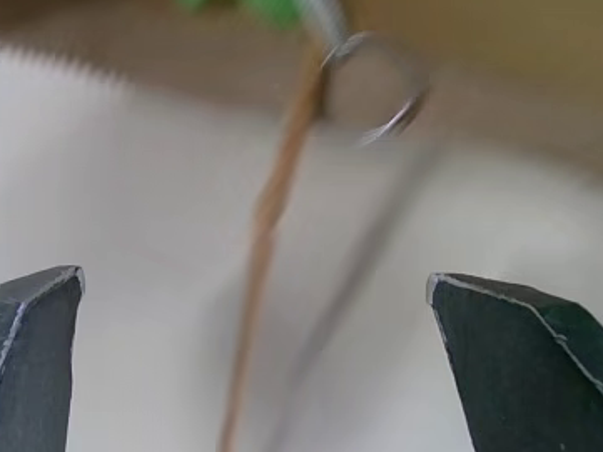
point [182, 302] range from camera: 12.1 centimetres
closest between point [14, 361] and point [201, 364]: point [14, 361]
estimated depth of point [376, 266]: 12.6 centimetres
point [403, 222] depth estimate: 12.9 centimetres
distant one of point [593, 421], point [438, 222]: point [438, 222]
